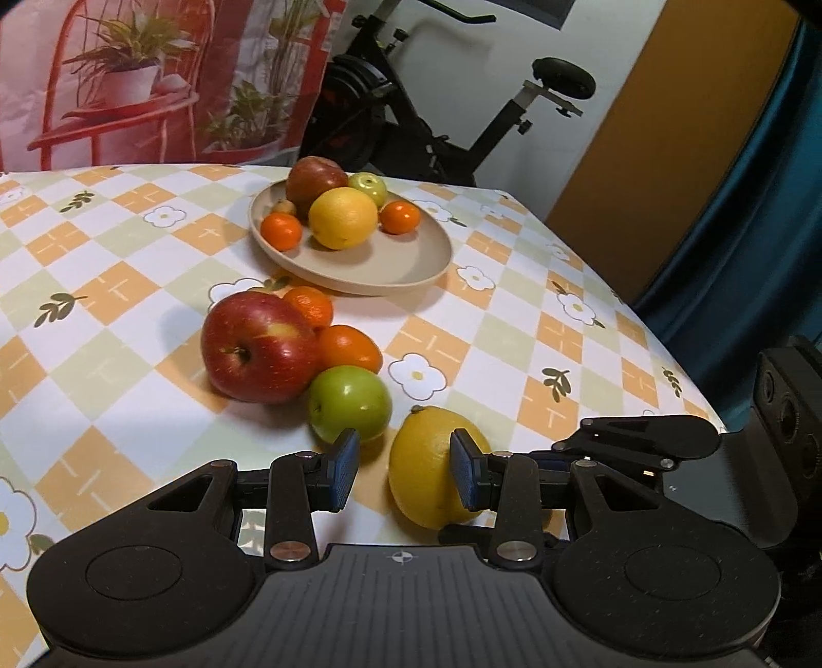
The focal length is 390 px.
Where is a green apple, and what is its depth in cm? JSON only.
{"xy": [350, 404], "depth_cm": 19.2}
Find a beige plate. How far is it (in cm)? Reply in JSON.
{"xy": [401, 267], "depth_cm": 35.6}
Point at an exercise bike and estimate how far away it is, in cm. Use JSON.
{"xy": [411, 118], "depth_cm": 112.6}
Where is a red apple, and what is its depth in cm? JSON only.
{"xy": [260, 347], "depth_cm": 18.4}
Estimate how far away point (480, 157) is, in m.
1.125
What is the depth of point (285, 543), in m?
0.063
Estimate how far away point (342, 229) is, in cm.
30.8
